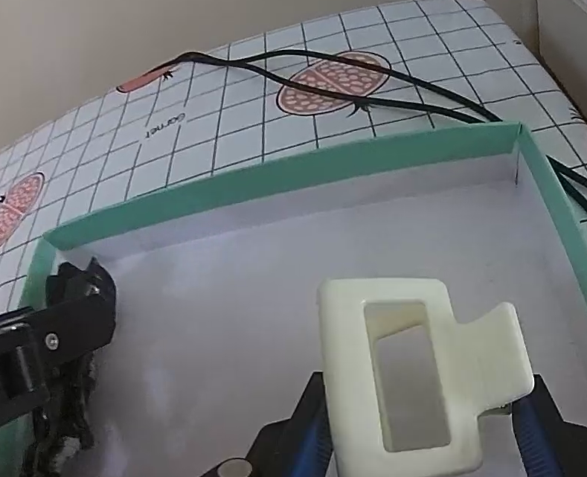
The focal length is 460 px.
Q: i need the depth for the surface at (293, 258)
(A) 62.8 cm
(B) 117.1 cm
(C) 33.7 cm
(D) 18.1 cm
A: D
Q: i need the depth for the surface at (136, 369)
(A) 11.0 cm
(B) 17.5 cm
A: B
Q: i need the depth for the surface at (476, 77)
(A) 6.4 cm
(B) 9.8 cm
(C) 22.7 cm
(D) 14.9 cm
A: C
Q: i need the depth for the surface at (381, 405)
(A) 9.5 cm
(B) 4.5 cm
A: A
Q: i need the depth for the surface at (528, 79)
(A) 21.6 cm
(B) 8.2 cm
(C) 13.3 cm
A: A
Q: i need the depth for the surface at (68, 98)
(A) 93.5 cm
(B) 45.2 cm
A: B
